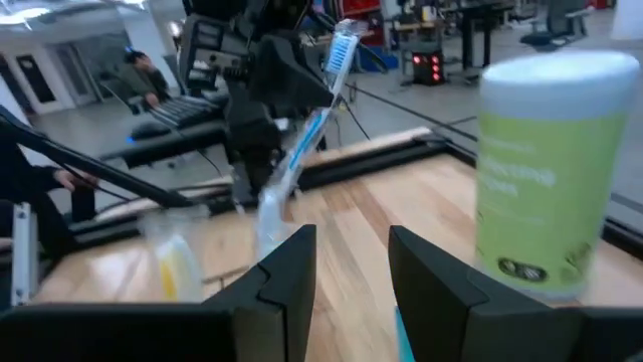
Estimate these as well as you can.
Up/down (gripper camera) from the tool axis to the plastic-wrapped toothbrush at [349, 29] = up
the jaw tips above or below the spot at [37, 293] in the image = above
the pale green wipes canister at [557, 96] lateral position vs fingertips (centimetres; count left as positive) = -15.9
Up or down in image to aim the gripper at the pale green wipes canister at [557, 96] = up
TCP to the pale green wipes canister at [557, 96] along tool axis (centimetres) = 14.3
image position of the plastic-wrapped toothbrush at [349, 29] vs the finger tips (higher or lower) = higher
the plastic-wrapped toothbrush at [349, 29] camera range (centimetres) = 26.0
